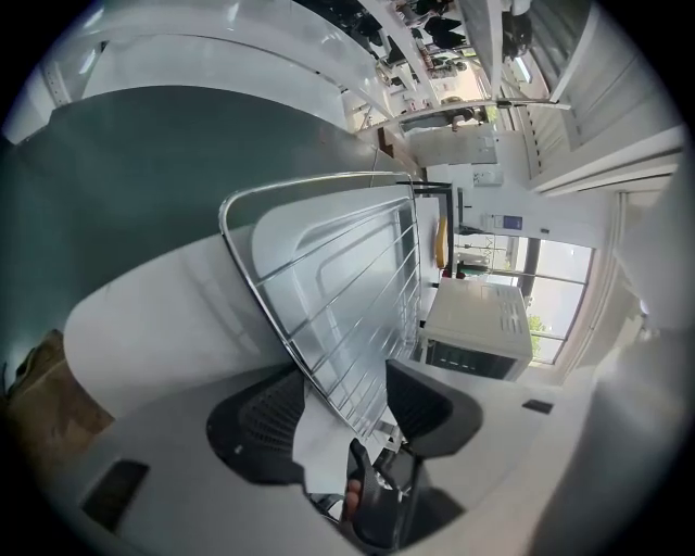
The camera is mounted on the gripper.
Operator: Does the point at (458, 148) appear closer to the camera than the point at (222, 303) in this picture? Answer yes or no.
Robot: no
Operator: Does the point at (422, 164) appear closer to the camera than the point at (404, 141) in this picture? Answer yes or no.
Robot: no
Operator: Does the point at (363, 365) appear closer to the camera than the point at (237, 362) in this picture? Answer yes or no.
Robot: no
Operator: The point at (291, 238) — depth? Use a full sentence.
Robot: The range from the camera to the point at (291, 238) is 7.3 centimetres.
